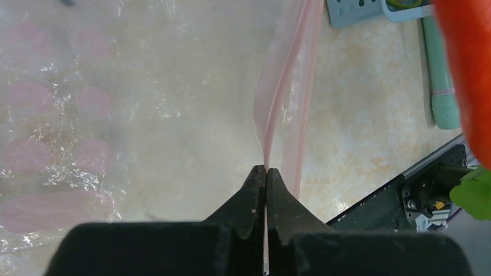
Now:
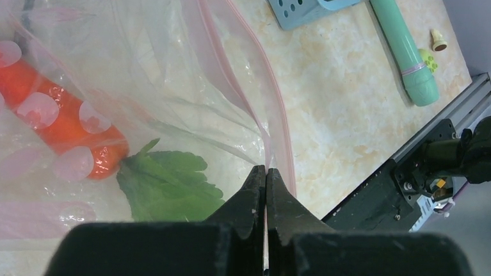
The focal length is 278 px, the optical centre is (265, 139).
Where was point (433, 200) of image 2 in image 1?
[429, 220]
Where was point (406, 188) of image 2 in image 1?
[409, 206]
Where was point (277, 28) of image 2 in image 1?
[327, 24]
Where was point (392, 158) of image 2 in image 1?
[403, 174]
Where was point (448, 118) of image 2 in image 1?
[462, 144]
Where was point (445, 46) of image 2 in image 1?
hidden
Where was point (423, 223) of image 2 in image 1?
hidden
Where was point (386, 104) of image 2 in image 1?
[411, 121]
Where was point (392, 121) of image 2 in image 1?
[411, 139]
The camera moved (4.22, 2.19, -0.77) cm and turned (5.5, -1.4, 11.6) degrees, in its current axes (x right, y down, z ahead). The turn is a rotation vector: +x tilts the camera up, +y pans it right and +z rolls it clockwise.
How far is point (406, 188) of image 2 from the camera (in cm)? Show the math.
Match in image 1: (409, 206)
Lens distortion: small
With the camera's turn undone = (409, 206) rotated by (-5.5, 1.4, -11.6) degrees = (435, 203)
Parallax in x = 435 - 406 = 29 px
Pixels from centre = 435 - 265 = 170 px
Depth = (focal length · move right - pixels from centre · move ahead) / parallax = (278 · 4.22 - 170 · (-0.77)) / 29 = (1173.16 - (-130.9)) / 29 = 1304.06 / 29 = 45.0 cm
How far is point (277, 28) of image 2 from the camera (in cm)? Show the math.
Match in image 1: (327, 24)
Lens distortion: small
With the camera's turn undone = (327, 24) rotated by (-5.5, 1.4, -11.6) degrees = (311, 43)
Parallax in x = 311 - 277 = 34 px
Pixels from centre = 311 - 265 = 46 px
Depth = (focal length · move right - pixels from centre · move ahead) / parallax = (278 · 4.22 - 46 · (-0.77)) / 34 = (1173.16 - (-35.42)) / 34 = 1208.58 / 34 = 35.5 cm
